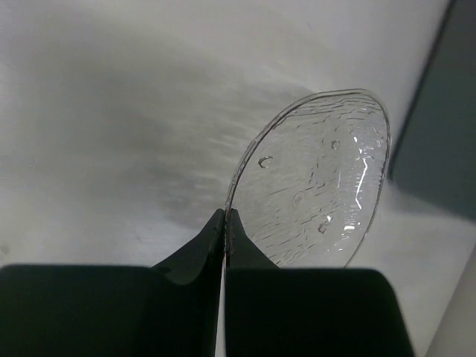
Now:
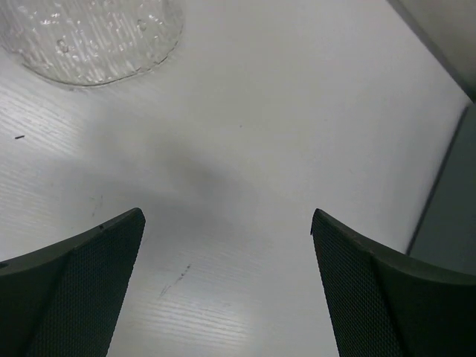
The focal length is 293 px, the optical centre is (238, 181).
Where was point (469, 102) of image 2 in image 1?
out of view
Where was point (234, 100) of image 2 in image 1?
out of view
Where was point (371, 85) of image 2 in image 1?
out of view
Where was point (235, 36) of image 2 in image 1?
out of view
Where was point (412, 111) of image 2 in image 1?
out of view
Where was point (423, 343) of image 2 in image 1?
on the gripper
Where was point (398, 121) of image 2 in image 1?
out of view
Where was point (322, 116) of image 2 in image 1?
out of view
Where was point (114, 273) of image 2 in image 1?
on the gripper
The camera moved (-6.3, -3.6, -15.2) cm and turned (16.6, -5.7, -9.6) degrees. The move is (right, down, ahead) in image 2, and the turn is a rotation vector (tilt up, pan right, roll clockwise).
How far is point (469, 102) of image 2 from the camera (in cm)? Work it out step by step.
In image 1: out of view, so can't triangulate
Depth: about 46.6 cm
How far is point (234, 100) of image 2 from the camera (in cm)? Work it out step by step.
In image 1: out of view, so can't triangulate
Depth: about 29.4 cm
